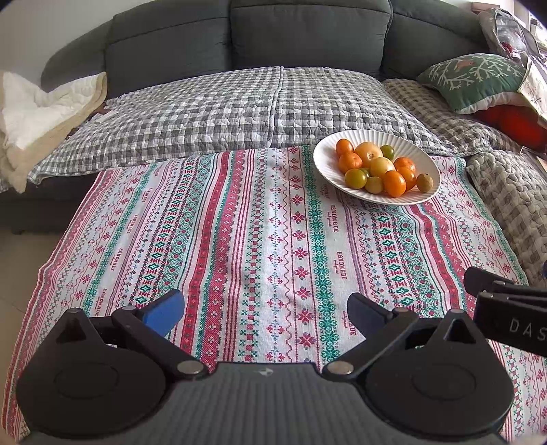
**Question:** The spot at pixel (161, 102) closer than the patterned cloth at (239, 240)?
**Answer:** No

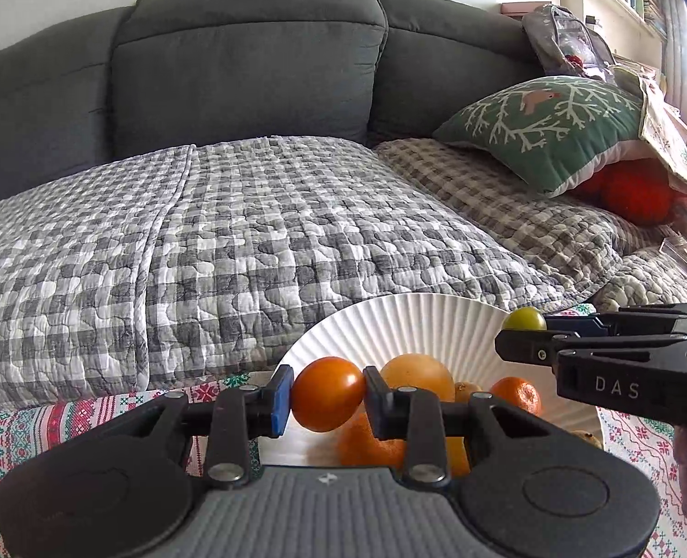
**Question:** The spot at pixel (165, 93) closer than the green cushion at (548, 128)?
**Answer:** No

